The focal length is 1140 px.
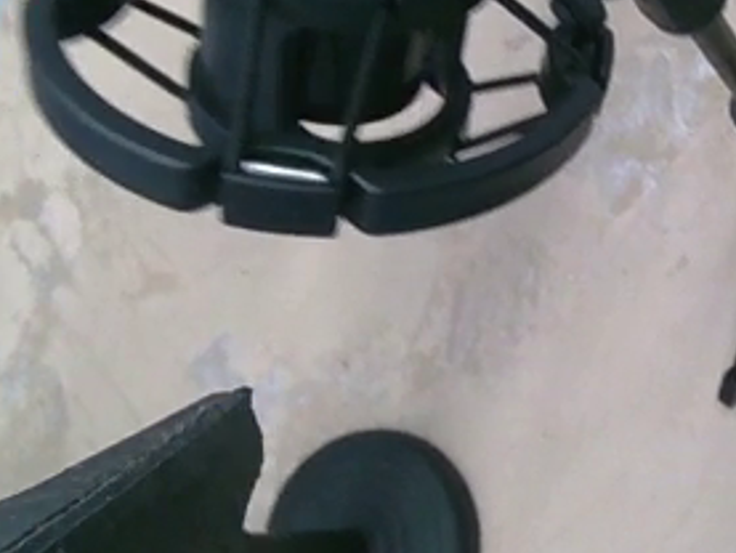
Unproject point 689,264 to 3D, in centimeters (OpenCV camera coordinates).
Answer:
(14.7, -0.5, 51.0)

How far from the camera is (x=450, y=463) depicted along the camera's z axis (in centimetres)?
54.9

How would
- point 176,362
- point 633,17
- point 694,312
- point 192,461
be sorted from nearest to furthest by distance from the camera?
point 192,461 → point 694,312 → point 633,17 → point 176,362

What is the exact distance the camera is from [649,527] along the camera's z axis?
497mm

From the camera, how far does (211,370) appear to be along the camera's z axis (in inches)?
25.00

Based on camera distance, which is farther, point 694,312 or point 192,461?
point 694,312

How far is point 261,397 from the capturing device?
615 mm

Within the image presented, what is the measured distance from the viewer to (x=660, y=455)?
0.500 m

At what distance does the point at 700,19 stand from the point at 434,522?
323 mm

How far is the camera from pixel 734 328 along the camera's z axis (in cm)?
49.3

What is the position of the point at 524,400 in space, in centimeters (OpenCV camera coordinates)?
(7.5, 5.8, 53.9)

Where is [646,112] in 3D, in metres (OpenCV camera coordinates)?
(0.133, -0.078, 0.534)

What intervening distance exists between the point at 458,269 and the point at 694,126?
13.6 centimetres

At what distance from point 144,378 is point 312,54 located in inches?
19.07

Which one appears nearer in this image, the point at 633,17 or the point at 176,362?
the point at 633,17

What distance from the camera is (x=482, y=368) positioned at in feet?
1.819

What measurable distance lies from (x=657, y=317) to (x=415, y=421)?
130mm

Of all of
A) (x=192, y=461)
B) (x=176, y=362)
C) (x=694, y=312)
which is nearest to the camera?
(x=192, y=461)

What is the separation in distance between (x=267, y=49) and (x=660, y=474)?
0.364 metres

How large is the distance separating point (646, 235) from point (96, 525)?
0.441m

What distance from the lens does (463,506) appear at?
0.538 meters

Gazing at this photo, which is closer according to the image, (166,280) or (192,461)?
(192,461)

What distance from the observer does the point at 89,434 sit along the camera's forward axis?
26.26 inches
